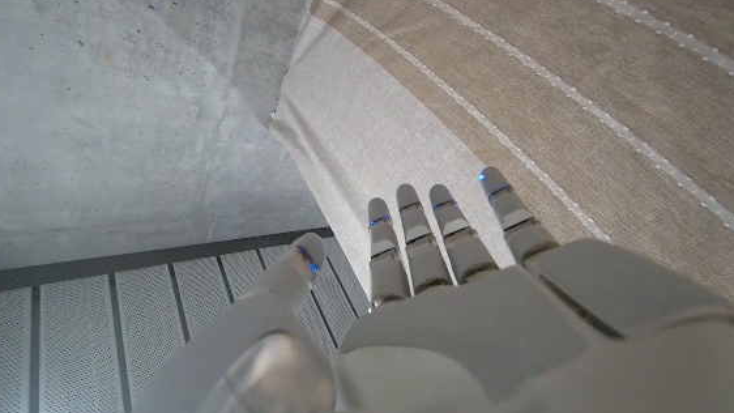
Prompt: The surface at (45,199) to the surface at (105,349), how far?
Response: 506 millimeters.

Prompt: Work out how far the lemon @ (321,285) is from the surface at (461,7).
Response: No lemon visible.

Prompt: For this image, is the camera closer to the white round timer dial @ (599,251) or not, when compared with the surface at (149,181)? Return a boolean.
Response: Not in the image.

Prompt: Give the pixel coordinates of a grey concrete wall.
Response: (111,90)

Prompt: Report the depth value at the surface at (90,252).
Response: 1204 millimeters.

